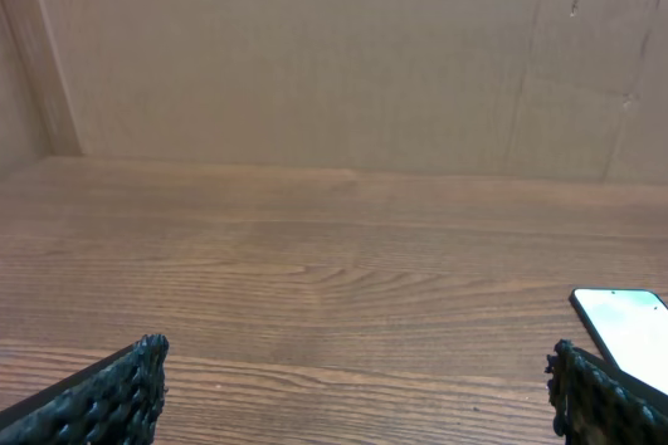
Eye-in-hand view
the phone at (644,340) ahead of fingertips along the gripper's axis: 172 mm
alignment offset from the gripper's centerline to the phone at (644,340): Right 221 mm and down 152 mm
